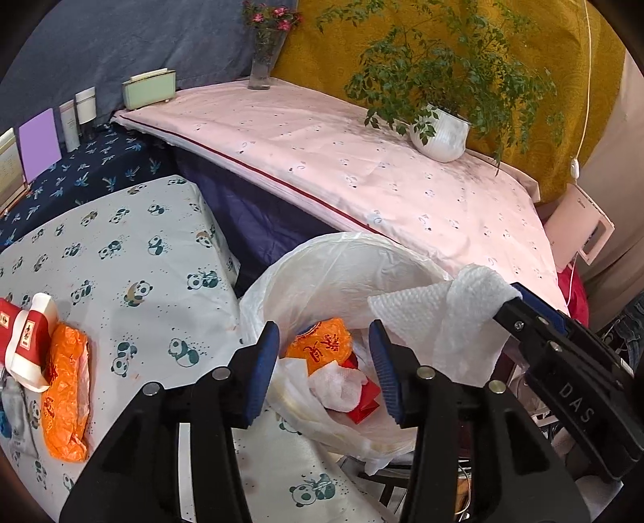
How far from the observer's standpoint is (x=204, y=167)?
0.62m

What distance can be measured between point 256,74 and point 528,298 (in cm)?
109.5

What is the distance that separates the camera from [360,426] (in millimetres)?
318

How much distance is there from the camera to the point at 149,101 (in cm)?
53.1

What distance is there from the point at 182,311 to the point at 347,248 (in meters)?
0.20

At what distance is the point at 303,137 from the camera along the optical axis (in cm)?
46.3

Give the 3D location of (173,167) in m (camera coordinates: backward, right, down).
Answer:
(-0.639, -0.471, -0.298)

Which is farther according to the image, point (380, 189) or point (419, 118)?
point (419, 118)

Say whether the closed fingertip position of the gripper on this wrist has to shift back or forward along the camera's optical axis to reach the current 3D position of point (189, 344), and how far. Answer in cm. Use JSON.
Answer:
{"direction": "forward", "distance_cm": 6.0}

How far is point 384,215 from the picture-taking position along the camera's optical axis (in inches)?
12.40

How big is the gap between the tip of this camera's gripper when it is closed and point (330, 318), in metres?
0.28

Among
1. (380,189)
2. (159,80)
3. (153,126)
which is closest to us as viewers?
(380,189)

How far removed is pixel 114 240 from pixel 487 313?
1.315 feet

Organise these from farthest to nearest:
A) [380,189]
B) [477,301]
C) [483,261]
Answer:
[380,189] > [483,261] > [477,301]

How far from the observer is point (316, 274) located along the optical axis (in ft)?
1.03

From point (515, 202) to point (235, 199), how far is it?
80.8 cm

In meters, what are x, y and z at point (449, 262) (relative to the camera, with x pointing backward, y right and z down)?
(-0.288, 0.162, 0.001)

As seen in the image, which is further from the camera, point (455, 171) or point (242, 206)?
point (242, 206)

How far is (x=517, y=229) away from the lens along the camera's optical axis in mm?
429

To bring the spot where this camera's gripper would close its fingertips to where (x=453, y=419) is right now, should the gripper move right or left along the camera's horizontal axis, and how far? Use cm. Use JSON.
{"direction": "right", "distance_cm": 3.7}

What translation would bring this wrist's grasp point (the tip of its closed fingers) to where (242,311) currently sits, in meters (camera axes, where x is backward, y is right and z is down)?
(-0.073, -0.069, 0.009)

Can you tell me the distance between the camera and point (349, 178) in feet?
1.20

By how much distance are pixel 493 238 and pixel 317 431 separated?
0.41m

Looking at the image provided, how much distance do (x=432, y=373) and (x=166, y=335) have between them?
21.8 cm

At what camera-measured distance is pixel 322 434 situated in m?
0.15

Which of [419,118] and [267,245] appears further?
[267,245]

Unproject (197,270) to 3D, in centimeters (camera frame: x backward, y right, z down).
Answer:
(-24.6, -13.7, 1.0)
